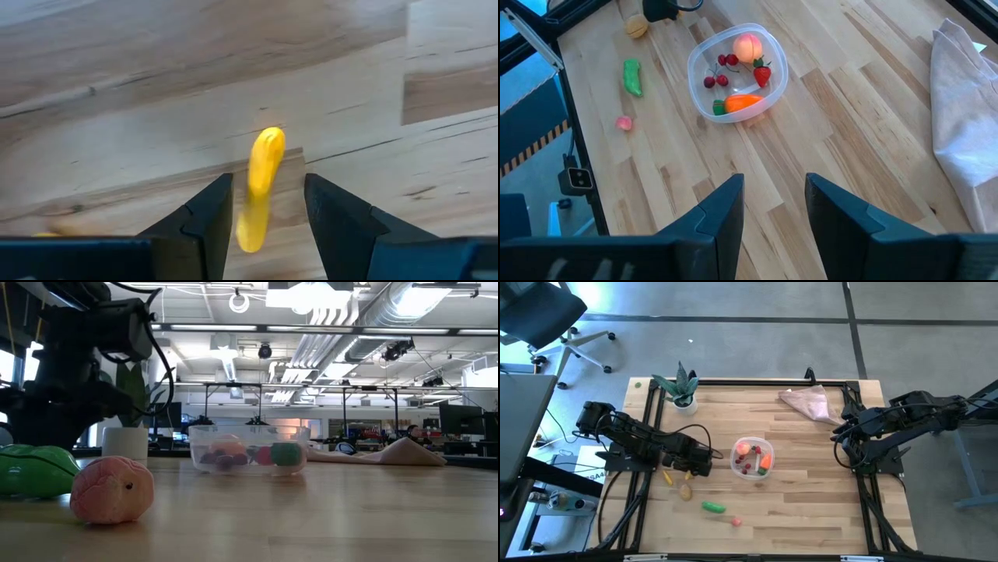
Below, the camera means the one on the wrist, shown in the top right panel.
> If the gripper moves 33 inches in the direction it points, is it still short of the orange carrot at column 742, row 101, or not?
No
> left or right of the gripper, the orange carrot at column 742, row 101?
left
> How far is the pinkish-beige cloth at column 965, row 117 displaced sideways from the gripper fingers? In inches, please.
11.8 to the right
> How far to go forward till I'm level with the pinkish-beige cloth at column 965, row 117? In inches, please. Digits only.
10.2
